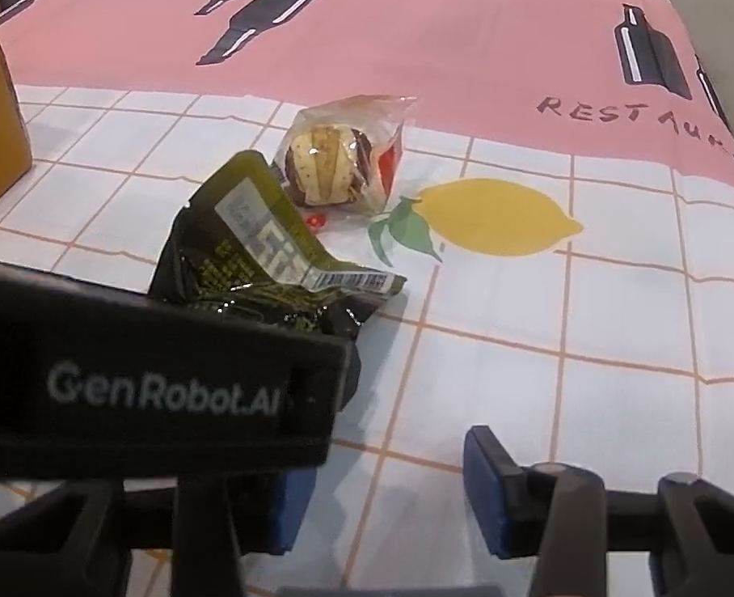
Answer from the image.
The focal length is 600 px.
Is the gap between the camera and the spot at (x=64, y=184) smaller than 500 millimetres? (yes/no)
yes

How far apart, point to point, are the spot at (x=64, y=184) and the spot at (x=362, y=49)?
~182 millimetres

The spot at (x=596, y=403) and the spot at (x=23, y=166): how much farther off is the second one?
~76 millimetres

So which is further, the spot at (x=362, y=49) or the spot at (x=448, y=319)?
the spot at (x=362, y=49)

I'd like to know the distance between the spot at (x=23, y=166) and the spot at (x=522, y=459).
~250 millimetres

The spot at (x=522, y=459) is how far from the camera?
~163 millimetres

How much distance separates the camera from the spot at (x=255, y=205)?
~171 millimetres

